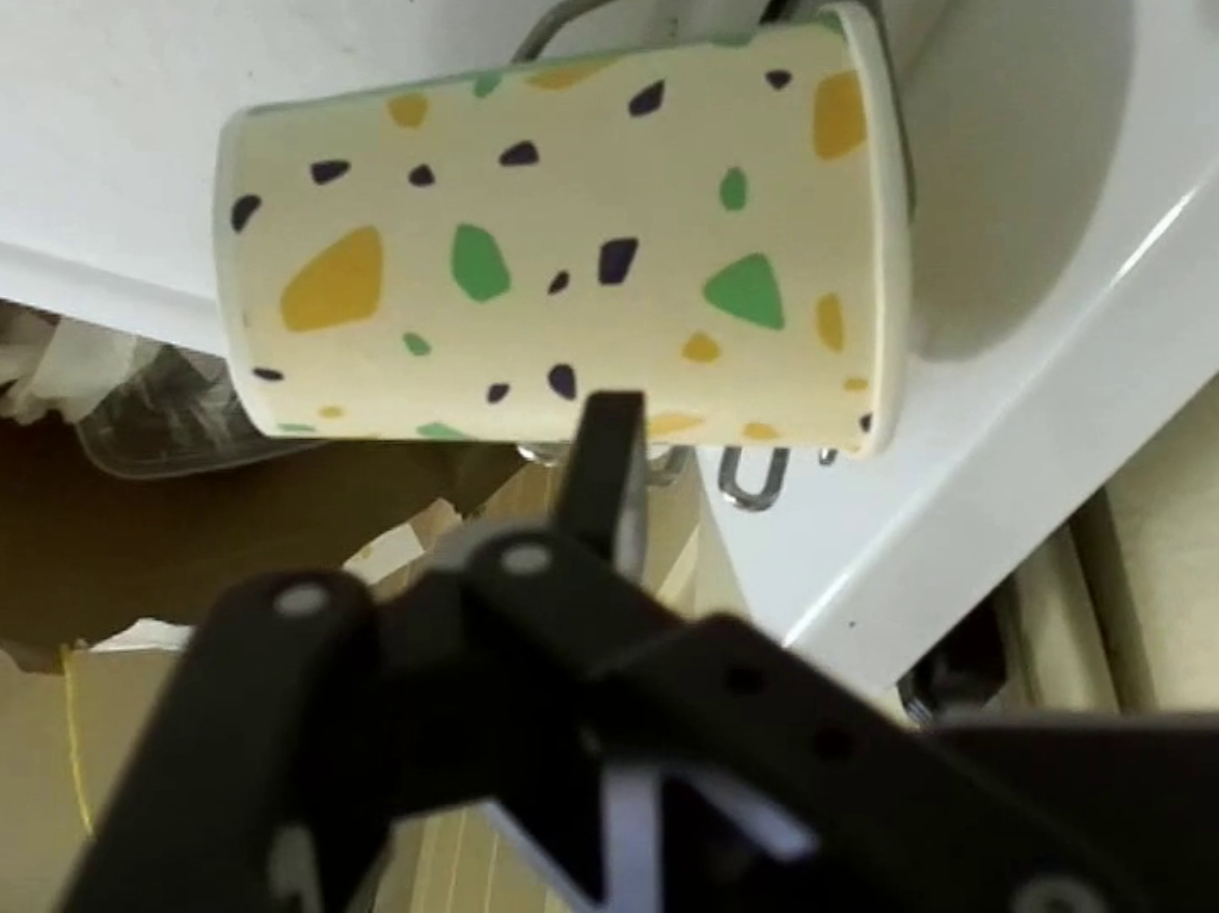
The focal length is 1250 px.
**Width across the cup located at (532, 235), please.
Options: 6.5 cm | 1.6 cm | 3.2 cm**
6.5 cm

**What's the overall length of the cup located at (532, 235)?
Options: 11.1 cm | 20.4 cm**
11.1 cm

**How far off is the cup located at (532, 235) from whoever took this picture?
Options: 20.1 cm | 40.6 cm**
20.1 cm

